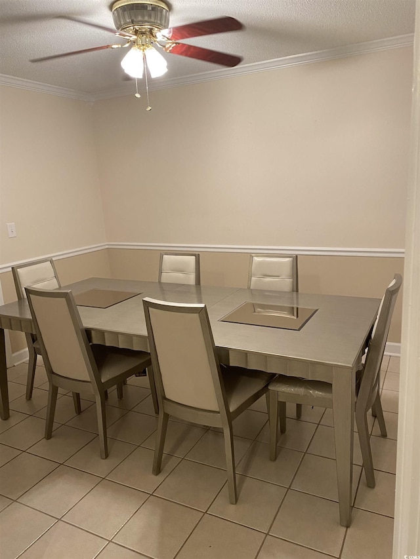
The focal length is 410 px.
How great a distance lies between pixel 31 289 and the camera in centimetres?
219

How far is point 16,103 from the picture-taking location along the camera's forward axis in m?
3.49

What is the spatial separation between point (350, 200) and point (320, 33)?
4.01ft

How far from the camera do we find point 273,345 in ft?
6.13

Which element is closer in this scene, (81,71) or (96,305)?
(96,305)

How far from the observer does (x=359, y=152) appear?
321 cm

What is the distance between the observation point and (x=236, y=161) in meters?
3.68

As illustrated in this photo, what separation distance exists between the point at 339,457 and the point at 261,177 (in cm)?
250

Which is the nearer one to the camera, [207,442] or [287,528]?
[287,528]

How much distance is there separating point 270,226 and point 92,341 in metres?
2.00

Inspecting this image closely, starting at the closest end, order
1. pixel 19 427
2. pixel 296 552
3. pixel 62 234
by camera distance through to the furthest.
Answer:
pixel 296 552 → pixel 19 427 → pixel 62 234

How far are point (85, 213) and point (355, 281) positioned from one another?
9.01 ft

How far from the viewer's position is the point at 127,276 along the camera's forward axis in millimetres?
4504

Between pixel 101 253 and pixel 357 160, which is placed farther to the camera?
pixel 101 253

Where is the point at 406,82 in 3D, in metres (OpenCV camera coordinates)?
(1.43, -1.43, 2.98)

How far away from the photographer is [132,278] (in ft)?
14.6

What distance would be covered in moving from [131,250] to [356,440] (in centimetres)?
293

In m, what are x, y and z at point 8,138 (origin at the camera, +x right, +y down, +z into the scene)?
(-1.70, -1.19, 3.46)

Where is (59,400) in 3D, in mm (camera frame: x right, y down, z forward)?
(-1091, 880, 2971)

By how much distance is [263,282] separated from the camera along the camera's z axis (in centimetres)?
295

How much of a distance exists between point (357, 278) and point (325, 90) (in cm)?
153

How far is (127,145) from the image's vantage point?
13.6 feet

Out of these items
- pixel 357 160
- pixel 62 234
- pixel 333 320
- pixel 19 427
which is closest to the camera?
pixel 333 320
